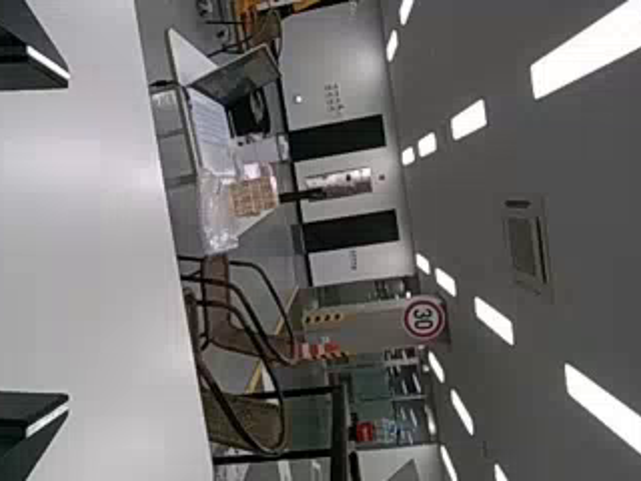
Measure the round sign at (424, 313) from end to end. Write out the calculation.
True size ~ 46.6 cm
Endpoints: (424, 297), (424, 339)
Size in pixels = 339 - 297 = 42 px
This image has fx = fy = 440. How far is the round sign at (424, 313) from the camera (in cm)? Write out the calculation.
Depth = focal length * true size / size in pixels = 440 * 46.6 / 42 = 488.2 cm
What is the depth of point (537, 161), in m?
3.580
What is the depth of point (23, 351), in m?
0.338
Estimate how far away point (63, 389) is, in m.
0.372
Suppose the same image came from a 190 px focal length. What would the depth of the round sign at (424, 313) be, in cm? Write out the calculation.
Depth = focal length * true size / size in pixels = 190 * 46.6 / 42 = 210.8 cm
